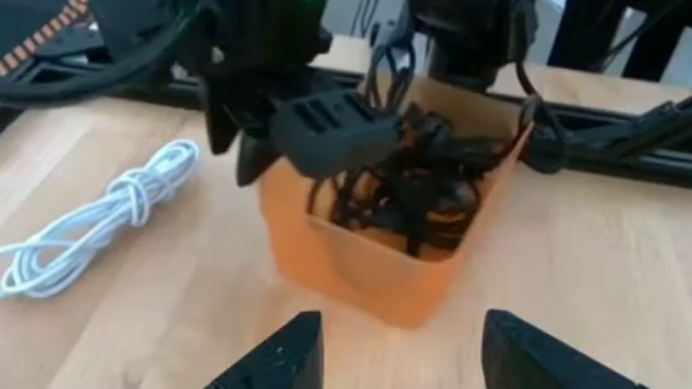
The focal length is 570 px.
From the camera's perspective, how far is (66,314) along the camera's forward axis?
0.336m

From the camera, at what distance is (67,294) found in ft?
1.141

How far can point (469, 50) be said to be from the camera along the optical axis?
1.341ft

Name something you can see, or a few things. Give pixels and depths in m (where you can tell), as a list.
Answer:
- white cable [69,240]
- orange tray [386,259]: 0.307 m

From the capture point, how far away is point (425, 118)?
379 millimetres

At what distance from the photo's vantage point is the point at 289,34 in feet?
0.920

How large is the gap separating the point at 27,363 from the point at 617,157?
0.442 m

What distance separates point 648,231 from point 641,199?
37mm

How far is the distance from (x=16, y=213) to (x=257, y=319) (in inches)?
7.69

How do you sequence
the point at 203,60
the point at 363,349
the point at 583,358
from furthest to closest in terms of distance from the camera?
the point at 363,349, the point at 203,60, the point at 583,358

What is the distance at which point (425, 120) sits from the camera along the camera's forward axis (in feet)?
1.234

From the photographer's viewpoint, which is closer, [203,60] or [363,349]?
[203,60]

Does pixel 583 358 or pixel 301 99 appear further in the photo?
pixel 301 99

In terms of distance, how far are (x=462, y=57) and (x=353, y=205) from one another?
0.457ft

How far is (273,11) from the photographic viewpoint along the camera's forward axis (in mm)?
266

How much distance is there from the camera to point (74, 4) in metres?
2.494

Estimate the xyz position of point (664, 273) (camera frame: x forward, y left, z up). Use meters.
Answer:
(0.392, -0.223, -0.055)

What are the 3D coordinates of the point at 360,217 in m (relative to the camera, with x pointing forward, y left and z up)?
(0.368, -0.009, -0.015)
